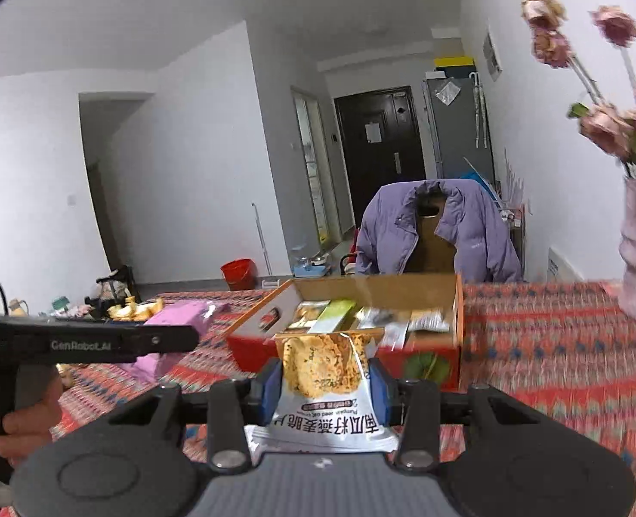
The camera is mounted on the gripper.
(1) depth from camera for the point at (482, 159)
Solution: Close to 255.7 centimeters.
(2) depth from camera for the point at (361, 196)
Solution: Close to 485.2 centimeters.
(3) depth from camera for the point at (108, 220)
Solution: Close to 388.1 centimeters.
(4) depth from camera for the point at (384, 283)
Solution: Close to 56.4 centimeters.
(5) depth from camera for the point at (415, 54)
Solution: Close to 365.3 centimeters.
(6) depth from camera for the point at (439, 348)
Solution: Close to 31.8 centimeters.
